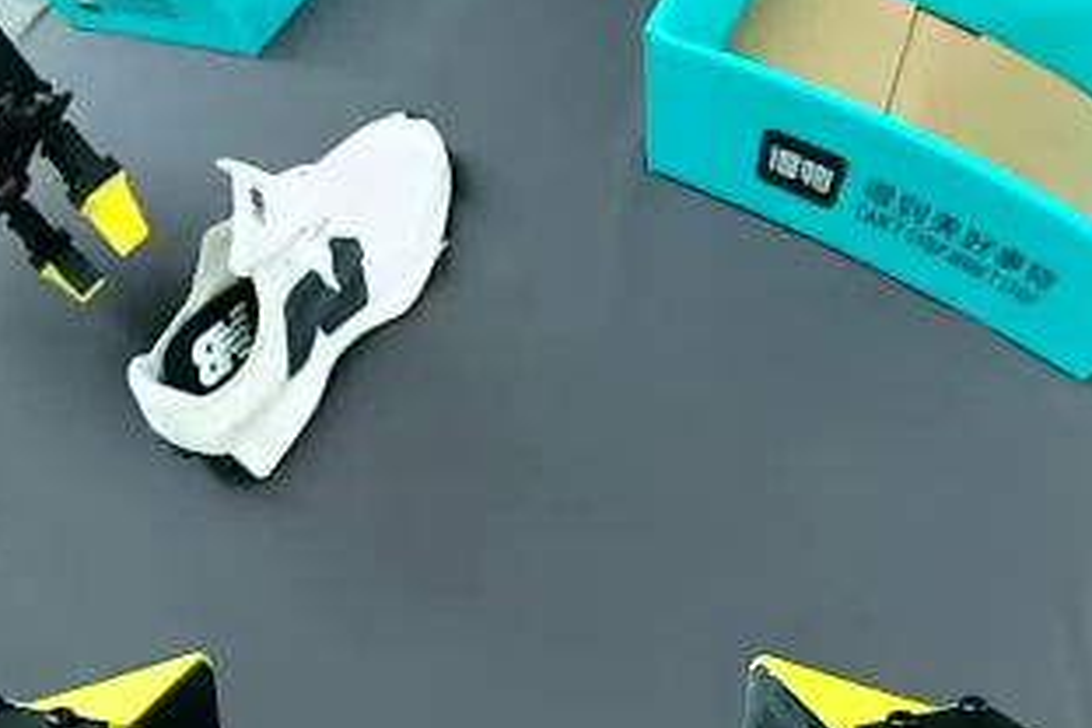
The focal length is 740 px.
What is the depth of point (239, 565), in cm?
48.4
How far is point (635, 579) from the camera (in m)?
0.431
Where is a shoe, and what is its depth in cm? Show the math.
Position in the image: (327, 250)
Endpoints: (203, 241), (386, 321)
Apparent size = √((386 − 203)² + (321 − 241)²) = 200 px
Actual size ≈ 13.5 cm
Distance = focal length × actual size / apparent size = 740 × 13.5 / 200 = 50.0 cm
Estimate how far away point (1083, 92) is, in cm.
45.3
